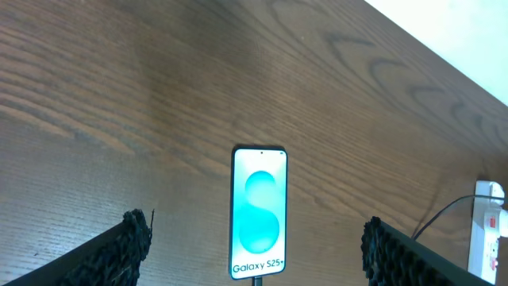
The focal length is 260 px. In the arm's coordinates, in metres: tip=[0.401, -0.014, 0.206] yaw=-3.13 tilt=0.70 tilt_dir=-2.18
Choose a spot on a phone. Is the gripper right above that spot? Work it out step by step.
Phone: at (258, 211)
Spot straight below the gripper: (170, 190)
Gap right in the picture ≈ 0.104 m
Gap up in the picture ≈ -0.028 m
Picture right, in the arm's axes = (cos(yaw), sin(yaw)) = (cos(-3.13), sin(-3.13)) = (-1.000, -0.012)
Picture up, in the arm's axes = (-sin(yaw), cos(yaw)) = (0.012, -1.000)
Move = gap right × picture right + gap up × picture up = 0.104 × (-1.000, -0.012) + (-0.028) × (0.012, -1.000) = (-0.104, 0.027) m
New position = tip + move = (0.401, -0.014) + (-0.104, 0.027) = (0.297, 0.013) m
Length of the move = √((-0.104)² + 0.027²) = 0.107 m
Lined up (within 0.02 m)? 0.107 ≥ 0.02, so no
